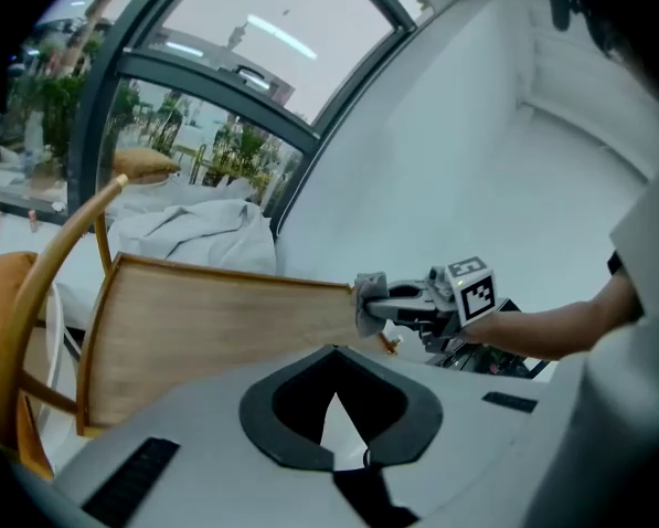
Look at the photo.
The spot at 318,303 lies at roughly 43 cm from the camera.
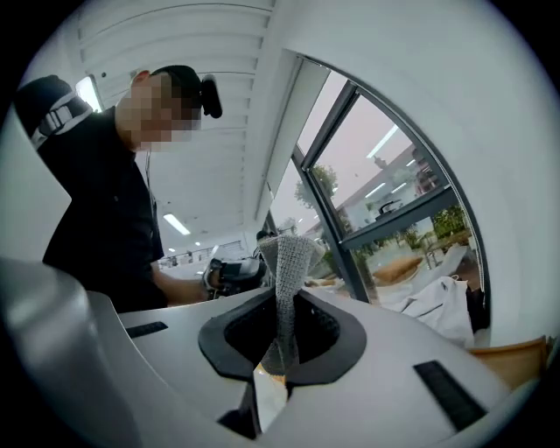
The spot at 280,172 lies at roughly 170 cm from the camera.
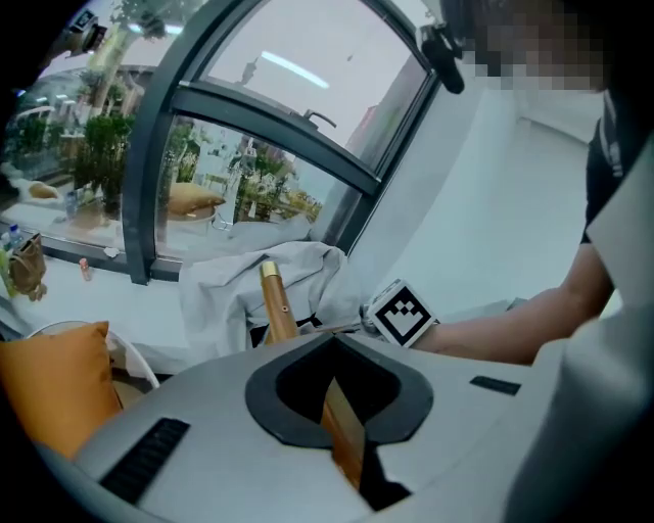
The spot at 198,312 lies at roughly 41 cm from the camera.
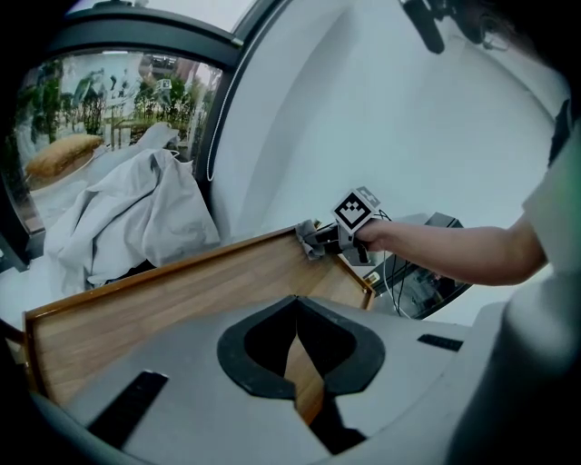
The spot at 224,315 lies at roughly 7 cm from the camera.
